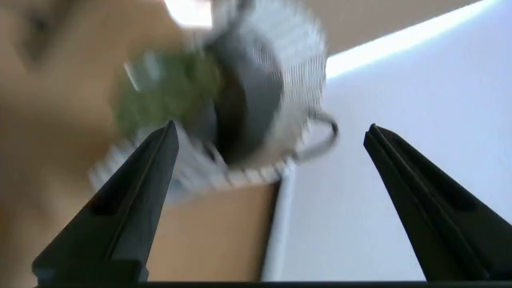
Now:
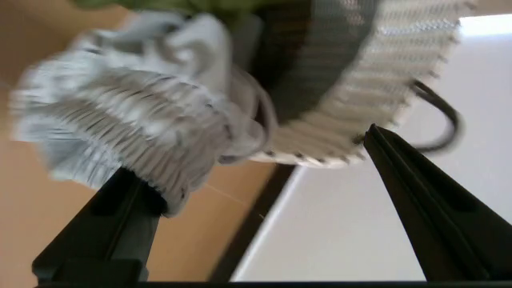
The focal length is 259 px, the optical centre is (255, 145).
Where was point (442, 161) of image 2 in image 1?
hidden
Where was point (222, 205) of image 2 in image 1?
[228, 252]
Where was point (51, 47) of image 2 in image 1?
[74, 171]
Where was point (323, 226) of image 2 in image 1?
[313, 239]
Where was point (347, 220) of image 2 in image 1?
[328, 226]
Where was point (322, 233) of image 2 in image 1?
[314, 244]
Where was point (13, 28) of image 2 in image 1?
[48, 167]
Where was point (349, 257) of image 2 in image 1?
[339, 254]
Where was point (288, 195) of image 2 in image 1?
[280, 225]
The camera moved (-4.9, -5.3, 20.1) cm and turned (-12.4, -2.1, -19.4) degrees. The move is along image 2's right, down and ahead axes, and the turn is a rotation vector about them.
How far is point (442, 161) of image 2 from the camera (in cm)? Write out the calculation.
In image 1: hidden, so can't triangulate
Estimated depth ≈ 65.5 cm
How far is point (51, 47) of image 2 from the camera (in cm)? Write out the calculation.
In image 1: (74, 171)
Lens distortion: small
With the camera's turn undone = (74, 171) rotated by (12.4, 2.1, 19.4) degrees = (94, 55)
Parallax in x = 94 - 51 = 43 px
Pixels from centre = 94 - 255 = -161 px
Depth = (focal length * move right - pixels from centre * move ahead) / parallax = (259 * (-4.9) - (-161) * 20.1) / 43 = (-1269.1 - (-3236.1)) / 43 = 1967 / 43 = 45.7 cm
